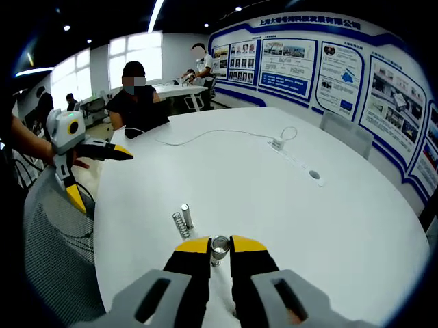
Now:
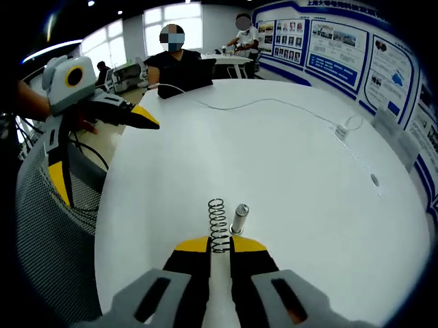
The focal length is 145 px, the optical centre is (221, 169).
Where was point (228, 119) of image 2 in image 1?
[181, 152]
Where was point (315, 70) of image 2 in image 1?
[268, 88]
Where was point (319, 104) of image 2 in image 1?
[262, 123]
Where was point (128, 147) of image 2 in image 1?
[108, 182]
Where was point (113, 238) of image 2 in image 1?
[108, 246]
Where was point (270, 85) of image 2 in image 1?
[217, 115]
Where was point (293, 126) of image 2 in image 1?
[233, 149]
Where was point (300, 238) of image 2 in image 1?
[238, 226]
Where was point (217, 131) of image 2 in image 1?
[173, 163]
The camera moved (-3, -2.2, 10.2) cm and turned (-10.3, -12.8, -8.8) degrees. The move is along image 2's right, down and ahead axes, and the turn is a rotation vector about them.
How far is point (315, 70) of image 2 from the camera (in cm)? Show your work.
Match in image 1: (268, 88)
Lens distortion: too large to triangulate
Estimated depth ≈ 163.4 cm
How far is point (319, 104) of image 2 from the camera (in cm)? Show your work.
Match in image 1: (262, 123)
Lens distortion: too large to triangulate
Estimated depth ≈ 48.0 cm
